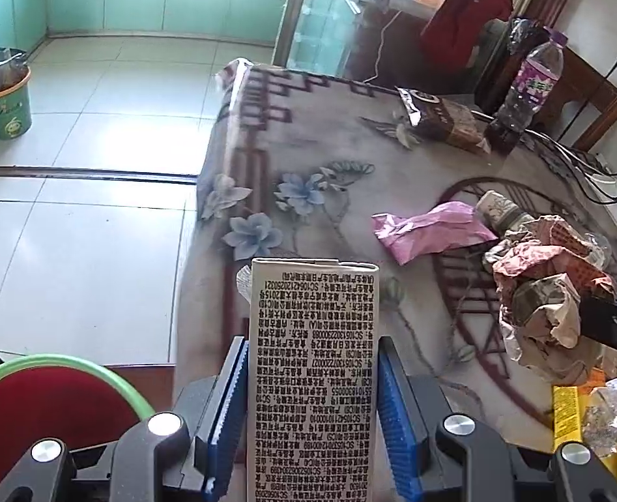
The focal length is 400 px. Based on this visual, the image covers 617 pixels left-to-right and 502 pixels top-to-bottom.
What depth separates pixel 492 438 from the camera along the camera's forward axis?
71 millimetres

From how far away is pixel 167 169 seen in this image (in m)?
1.478

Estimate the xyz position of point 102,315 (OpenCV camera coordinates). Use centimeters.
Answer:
(-60.0, 18.6, 104.9)

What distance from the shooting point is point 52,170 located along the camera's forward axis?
133.2 centimetres

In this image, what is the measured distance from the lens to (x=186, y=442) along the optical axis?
0.075 m

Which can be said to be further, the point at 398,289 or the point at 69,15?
the point at 69,15

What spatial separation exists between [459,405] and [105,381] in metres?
0.336

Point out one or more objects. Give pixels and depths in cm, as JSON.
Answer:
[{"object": "tall white milk carton", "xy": [311, 419], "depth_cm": 10.5}]

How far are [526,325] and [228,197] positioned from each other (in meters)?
0.334

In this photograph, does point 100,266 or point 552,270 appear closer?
point 552,270

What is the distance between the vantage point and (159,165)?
1477 millimetres

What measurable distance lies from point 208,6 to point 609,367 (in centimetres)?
260.9

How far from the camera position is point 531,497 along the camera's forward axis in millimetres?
61

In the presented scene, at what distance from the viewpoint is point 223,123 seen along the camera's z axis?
512 millimetres

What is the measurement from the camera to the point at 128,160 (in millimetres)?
1458

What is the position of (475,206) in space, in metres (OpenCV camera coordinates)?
(0.221, -0.058, 0.495)

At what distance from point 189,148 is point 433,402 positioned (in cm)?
164.6

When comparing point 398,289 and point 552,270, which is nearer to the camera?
point 552,270
